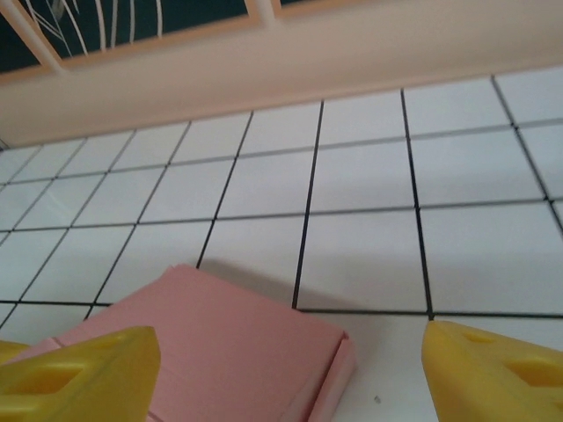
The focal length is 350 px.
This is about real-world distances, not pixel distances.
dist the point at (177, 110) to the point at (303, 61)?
~21.8 cm
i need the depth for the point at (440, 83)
The point at (440, 83) sits about 42.3 cm away.
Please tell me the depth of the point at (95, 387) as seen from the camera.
Close to 6.6 cm.
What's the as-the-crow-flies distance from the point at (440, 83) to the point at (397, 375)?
The distance is about 35.4 cm.
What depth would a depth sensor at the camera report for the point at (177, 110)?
About 55.2 cm from the camera.
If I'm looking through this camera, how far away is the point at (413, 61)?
Close to 43.3 cm.
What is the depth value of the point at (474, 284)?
The depth is 24.8 cm.
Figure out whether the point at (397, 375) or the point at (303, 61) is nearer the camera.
The point at (397, 375) is nearer the lens.
